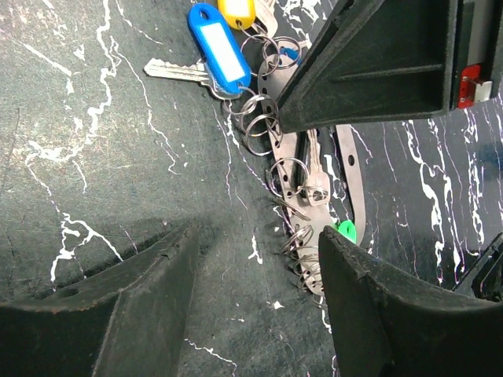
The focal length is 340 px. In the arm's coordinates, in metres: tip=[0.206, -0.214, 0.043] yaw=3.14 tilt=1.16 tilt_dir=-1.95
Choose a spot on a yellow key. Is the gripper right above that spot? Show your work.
Yellow key: at (244, 20)
Going straight down, the gripper lands at: (219, 233)
Offset right in the image ≈ 0.008 m
Offset up in the image ≈ 0.118 m
Image right, in the arm's axes = (cos(yaw), sin(yaw)) = (cos(3.14), sin(3.14)) = (-1.000, 0.002)
Image up, in the arm's axes = (-sin(yaw), cos(yaw)) = (-0.002, -1.000)
Move = offset right * image right + offset up * image up = 0.008 * (-1.000, 0.002) + 0.118 * (-0.002, -1.000) = (-0.008, -0.118) m
New position = tip + move = (0.206, -0.214) + (-0.008, -0.118) = (0.198, -0.332) m
Length of the move = sqrt((-0.008)^2 + (-0.118)^2) = 0.118 m
Lined up (within 0.02 m)? 0.118 >= 0.02, so no
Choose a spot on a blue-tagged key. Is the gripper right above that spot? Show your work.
Blue-tagged key: at (225, 62)
Going straight down, the gripper lands at: (219, 233)
Offset right in the image ≈ -0.004 m
Offset up in the image ≈ 0.087 m
Image right, in the arm's axes = (cos(yaw), sin(yaw)) = (cos(3.14), sin(3.14)) = (-1.000, 0.002)
Image up, in the arm's axes = (-sin(yaw), cos(yaw)) = (-0.002, -1.000)
Move = offset right * image right + offset up * image up = -0.004 * (-1.000, 0.002) + 0.087 * (-0.002, -1.000) = (0.004, -0.087) m
New position = tip + move = (0.206, -0.214) + (0.004, -0.087) = (0.210, -0.301) m
Length of the move = sqrt(0.004^2 + (-0.087)^2) = 0.087 m
Lined up (within 0.02 m)? 0.087 >= 0.02, so no
